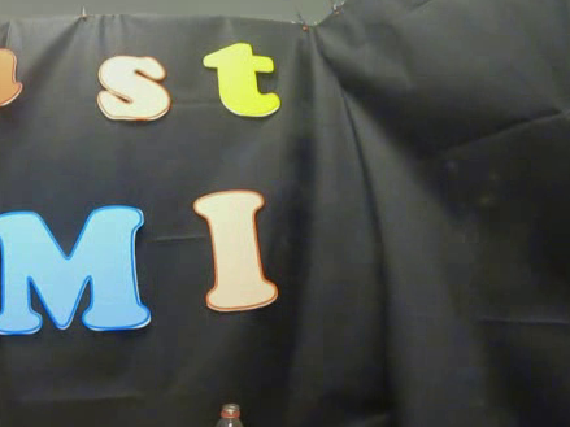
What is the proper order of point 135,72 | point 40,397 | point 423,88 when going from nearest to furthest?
point 40,397 < point 423,88 < point 135,72

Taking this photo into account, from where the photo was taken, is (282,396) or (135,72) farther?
(135,72)

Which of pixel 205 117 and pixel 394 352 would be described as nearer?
pixel 394 352

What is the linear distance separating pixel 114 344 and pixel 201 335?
0.196m

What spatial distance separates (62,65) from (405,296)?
3.566 feet

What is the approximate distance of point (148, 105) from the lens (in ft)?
3.327

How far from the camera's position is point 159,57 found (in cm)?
109.3

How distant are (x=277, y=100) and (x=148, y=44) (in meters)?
0.416

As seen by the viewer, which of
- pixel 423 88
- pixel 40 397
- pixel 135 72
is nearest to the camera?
pixel 40 397

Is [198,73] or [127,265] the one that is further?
[198,73]

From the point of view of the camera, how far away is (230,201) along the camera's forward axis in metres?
0.999

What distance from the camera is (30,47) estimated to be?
96.7cm

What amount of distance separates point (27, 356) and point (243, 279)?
0.529m

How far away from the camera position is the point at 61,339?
752mm

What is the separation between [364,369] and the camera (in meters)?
0.940

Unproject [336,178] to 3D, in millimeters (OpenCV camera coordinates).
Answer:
(140, -104, 1095)

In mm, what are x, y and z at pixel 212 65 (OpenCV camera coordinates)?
(-177, -487, 1135)

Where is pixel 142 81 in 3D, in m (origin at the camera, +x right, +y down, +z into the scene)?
(-0.356, -0.418, 1.037)

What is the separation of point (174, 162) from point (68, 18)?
0.678 meters

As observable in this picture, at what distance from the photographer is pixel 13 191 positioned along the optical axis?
2.657 feet

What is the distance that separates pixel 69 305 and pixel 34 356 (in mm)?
154

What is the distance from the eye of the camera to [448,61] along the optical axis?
840mm

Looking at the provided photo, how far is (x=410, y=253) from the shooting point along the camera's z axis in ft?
2.944
